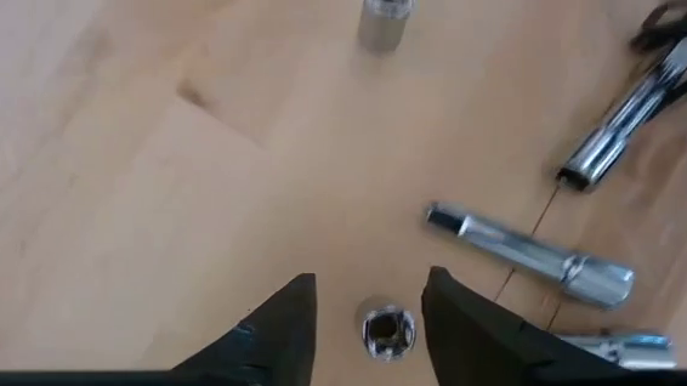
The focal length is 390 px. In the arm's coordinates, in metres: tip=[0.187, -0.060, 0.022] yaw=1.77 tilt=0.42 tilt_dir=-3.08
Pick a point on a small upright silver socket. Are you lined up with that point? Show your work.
Small upright silver socket: pixel (387, 333)
Where the gripper would land: (355, 282)
Offset right in the image ~ 0.008 m
Offset up in the image ~ -0.013 m
Image right, in the arm's axes = (cos(yaw), sin(yaw)) = (cos(1.77), sin(1.77)) = (-0.198, 0.980)
Image up, in the arm's axes = (-sin(yaw), cos(yaw)) = (-0.980, -0.198)
Move = offset right * image right + offset up * image up = 0.008 * (-0.198, 0.980) + (-0.013) * (-0.980, -0.198) = (0.011, 0.010) m
Goal = tip + move = (0.187, -0.060) + (0.011, 0.010) = (0.198, -0.050) m
Length of the move = sqrt(0.011**2 + 0.010**2) = 0.015 m
Lined up (within 0.02 m)? 0.015 < 0.02, so yes
